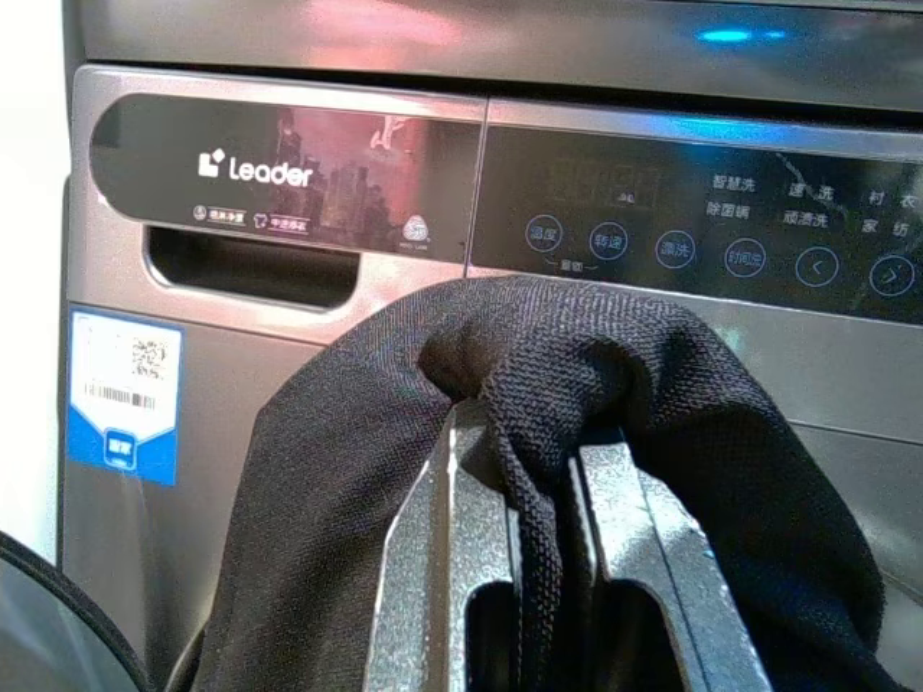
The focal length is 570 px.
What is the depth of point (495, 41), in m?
0.209
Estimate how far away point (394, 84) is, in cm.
22.8
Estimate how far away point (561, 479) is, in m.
0.090
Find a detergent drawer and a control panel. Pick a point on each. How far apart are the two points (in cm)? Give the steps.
Detergent drawer: at (253, 265), depth ≈ 26.0 cm
Control panel: at (692, 216), depth ≈ 20.6 cm
Offset in the image plane ≈ 18.0 cm
Depth offset = 26.0 - 20.6 = 5.4 cm
Straight-line distance = √(offset in the image plane² + depth offset²) = √(18.0² + 5.4²) = 18.8 cm
